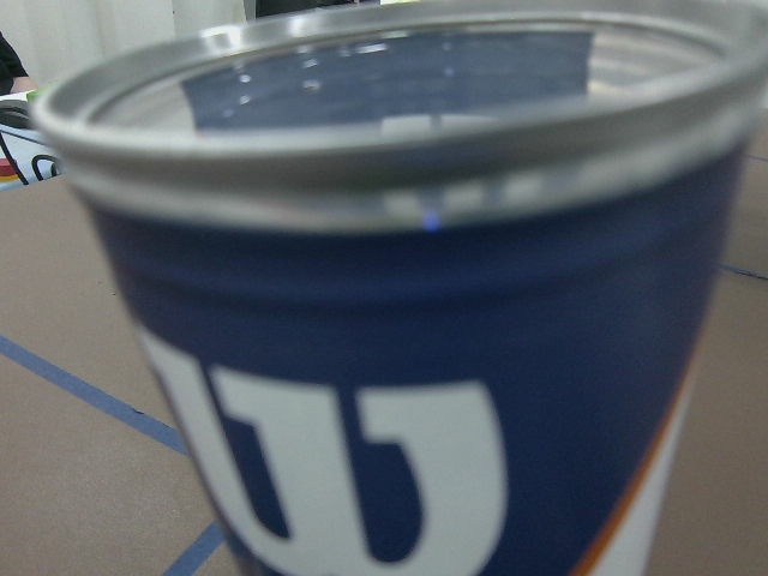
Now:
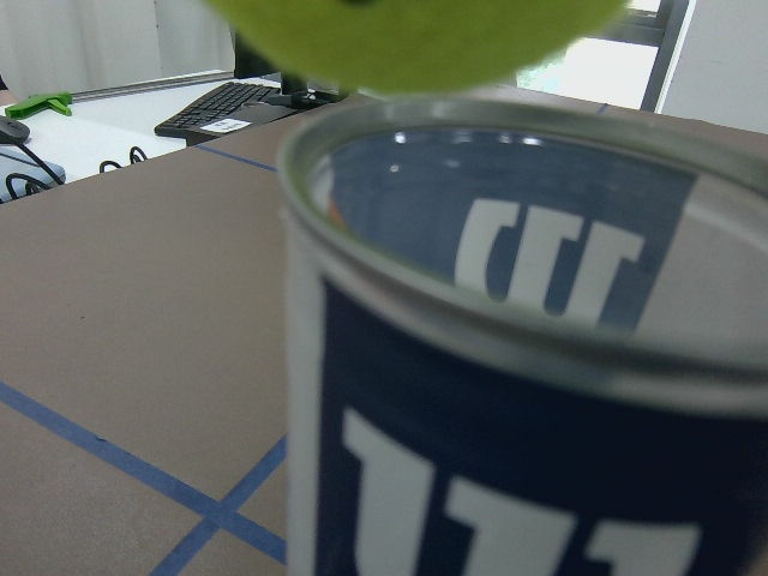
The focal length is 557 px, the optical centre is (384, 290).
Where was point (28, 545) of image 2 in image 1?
[71, 514]
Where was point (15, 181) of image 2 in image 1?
[41, 163]
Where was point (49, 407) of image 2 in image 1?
[86, 380]
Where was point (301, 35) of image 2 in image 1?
moved
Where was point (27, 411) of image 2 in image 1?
[64, 384]
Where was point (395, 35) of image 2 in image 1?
moved
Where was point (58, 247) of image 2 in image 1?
[87, 226]
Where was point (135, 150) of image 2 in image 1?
hidden
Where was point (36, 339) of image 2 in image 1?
[70, 314]
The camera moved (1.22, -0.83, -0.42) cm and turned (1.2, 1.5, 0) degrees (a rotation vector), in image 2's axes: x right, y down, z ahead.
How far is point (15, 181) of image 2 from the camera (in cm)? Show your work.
In image 1: (41, 163)
Lens distortion: small
With the camera's turn undone = (41, 163) rotated by (-1.2, -1.5, 0) degrees = (22, 173)
Parallax in y = 173 − 181 = -8 px, too small to triangulate
Depth by eye ≈ 61.6 cm
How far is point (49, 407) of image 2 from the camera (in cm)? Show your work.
In image 1: (86, 380)
Lens distortion: small
With the camera's turn undone = (86, 380) rotated by (-1.2, -1.5, 0) degrees = (66, 393)
Parallax in x = 66 − 49 = 17 px
Pixels from centre = 66 − 384 = -318 px
Depth = (focal length × move right − pixels from centre × move ahead) / parallax = (557 × 1.22 − (-318) × (-0.42)) / 17 = (679.54 − 133.56) / 17 = 545.98 / 17 = 32.1 cm
